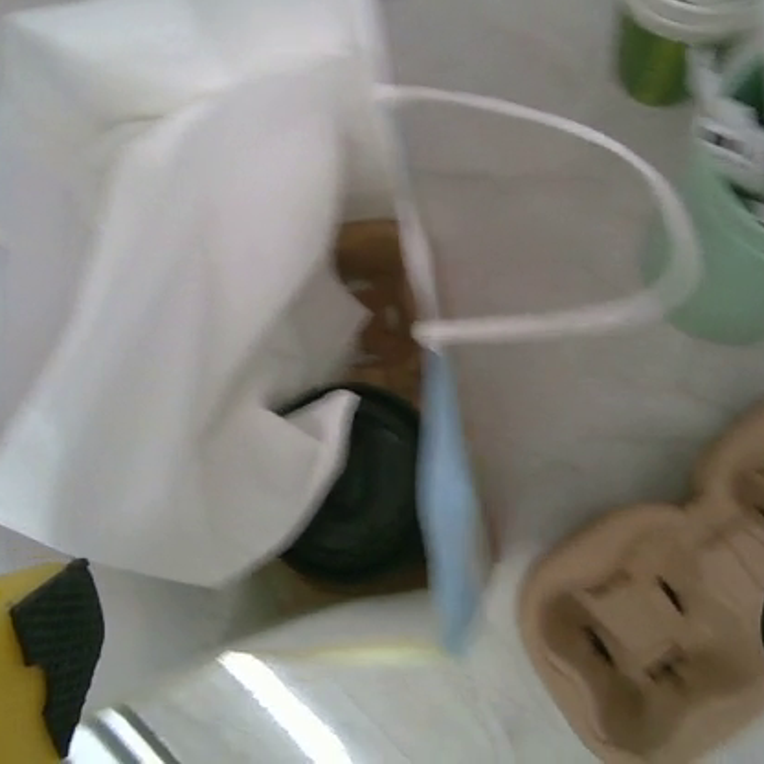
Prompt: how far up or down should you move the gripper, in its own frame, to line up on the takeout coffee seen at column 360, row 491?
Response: down: 5.1 in

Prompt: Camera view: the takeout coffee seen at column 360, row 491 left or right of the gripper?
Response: left

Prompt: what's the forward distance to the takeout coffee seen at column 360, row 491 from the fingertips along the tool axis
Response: 7.1 in

